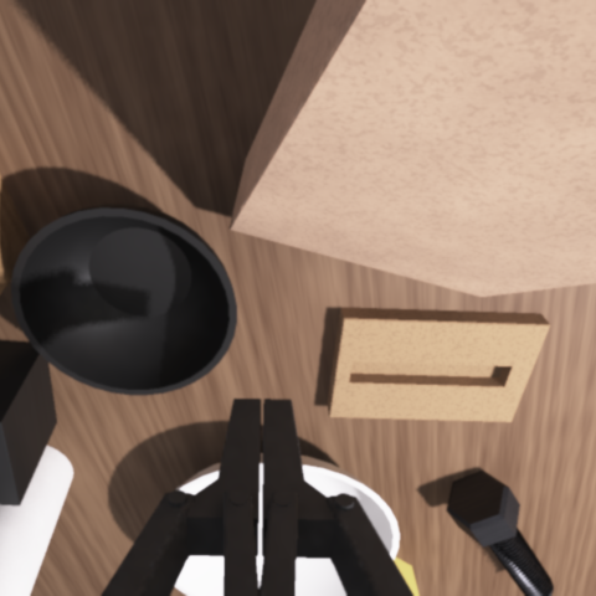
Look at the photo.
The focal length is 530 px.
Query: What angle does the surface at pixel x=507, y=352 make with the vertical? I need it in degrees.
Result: 90 degrees
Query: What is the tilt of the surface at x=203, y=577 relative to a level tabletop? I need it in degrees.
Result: 55 degrees
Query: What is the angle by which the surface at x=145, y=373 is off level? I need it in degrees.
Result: 71 degrees
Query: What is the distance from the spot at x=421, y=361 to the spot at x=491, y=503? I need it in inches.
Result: 3.9 inches
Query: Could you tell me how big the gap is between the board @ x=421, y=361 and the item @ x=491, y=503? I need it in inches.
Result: 1.7 inches
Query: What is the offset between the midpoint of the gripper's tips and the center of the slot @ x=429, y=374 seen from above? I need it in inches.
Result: 3.4 inches
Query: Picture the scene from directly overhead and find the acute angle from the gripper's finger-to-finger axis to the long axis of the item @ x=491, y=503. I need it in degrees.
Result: 56 degrees
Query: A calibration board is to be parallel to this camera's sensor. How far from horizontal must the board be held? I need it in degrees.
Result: 33 degrees
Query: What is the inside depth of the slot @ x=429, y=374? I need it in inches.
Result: 0.3 inches
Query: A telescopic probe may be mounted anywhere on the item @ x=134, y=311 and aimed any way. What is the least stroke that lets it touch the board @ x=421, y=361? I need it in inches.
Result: 2.0 inches
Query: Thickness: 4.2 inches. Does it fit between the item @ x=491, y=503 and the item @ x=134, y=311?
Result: yes
